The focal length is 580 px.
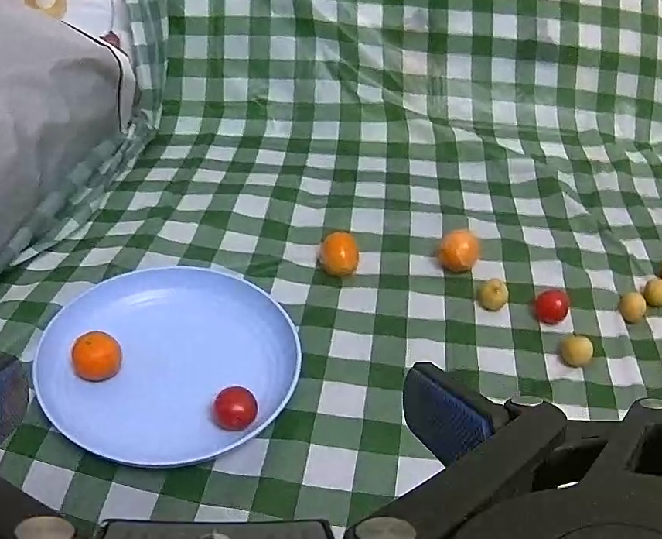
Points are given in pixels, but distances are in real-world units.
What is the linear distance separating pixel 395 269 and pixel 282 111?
0.30m

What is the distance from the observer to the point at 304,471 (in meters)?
0.37

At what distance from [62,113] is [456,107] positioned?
48.3 centimetres

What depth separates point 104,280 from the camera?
0.46 m

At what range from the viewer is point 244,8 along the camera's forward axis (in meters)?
0.71

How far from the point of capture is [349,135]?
716mm

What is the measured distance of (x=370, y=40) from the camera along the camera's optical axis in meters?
0.71

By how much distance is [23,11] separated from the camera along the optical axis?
22.73 inches

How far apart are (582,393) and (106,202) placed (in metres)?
0.51

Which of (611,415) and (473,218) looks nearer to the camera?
(611,415)

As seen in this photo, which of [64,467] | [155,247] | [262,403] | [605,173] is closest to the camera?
[64,467]

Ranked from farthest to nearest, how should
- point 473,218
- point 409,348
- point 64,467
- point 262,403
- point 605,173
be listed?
point 605,173 → point 473,218 → point 409,348 → point 262,403 → point 64,467

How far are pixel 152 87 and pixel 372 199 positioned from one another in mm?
309

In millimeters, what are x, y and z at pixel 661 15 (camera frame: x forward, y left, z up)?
(646, -470, 324)

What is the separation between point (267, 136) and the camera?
28.34 inches

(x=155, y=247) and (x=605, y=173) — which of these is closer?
(x=155, y=247)

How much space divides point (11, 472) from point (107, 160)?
0.40 m

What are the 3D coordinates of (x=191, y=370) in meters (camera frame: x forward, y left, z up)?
(0.426, 0.104, -0.077)

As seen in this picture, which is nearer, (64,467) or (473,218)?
(64,467)

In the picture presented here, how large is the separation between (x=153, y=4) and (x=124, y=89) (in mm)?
119

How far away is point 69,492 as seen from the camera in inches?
13.32

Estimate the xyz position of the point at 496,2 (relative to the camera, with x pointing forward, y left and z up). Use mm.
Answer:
(680, -229, 336)

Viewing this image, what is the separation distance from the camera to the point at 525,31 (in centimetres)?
69.2
